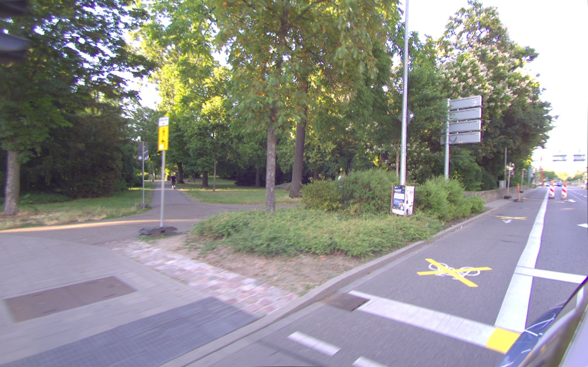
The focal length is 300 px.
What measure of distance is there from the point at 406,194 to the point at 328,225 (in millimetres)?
3707

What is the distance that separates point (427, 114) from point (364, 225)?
325 inches

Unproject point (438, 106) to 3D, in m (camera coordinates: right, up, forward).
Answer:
(6.50, 3.09, 13.33)

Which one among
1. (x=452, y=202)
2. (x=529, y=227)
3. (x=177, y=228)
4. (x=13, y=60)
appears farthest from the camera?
(x=452, y=202)

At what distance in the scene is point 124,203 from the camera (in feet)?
49.2

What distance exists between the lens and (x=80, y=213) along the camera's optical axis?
459 inches

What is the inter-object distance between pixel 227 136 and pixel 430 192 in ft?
70.0

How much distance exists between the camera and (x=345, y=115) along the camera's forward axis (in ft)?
36.2

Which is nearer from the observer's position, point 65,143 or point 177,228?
point 177,228

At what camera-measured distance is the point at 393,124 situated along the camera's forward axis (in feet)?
46.4

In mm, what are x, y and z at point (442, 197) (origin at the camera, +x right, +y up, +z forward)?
(5076, -563, 10098)

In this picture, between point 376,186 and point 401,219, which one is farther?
point 376,186

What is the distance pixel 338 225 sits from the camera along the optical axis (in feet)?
21.4

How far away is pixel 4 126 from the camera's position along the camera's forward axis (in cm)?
987

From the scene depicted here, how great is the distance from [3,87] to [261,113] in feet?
33.0

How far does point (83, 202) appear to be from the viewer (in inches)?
611

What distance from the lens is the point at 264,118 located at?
24.0 feet

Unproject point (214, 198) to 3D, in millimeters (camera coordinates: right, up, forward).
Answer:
(-4938, -1189, 19763)

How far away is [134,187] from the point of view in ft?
102

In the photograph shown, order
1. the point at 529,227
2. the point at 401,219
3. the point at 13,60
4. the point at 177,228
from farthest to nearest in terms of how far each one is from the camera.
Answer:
the point at 529,227 > the point at 177,228 > the point at 401,219 > the point at 13,60

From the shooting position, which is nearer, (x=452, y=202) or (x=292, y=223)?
(x=292, y=223)

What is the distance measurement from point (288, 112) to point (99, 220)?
7362 mm

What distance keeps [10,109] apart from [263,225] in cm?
1021
